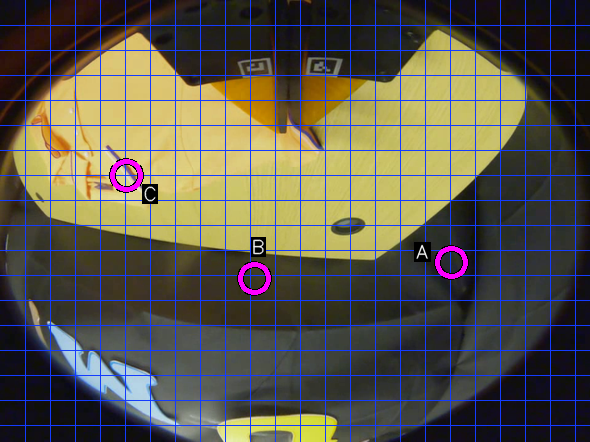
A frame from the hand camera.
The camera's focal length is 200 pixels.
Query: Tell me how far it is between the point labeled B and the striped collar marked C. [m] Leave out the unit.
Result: 0.311
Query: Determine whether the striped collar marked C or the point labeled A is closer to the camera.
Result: striped collar marked C
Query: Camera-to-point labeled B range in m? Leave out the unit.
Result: 0.371
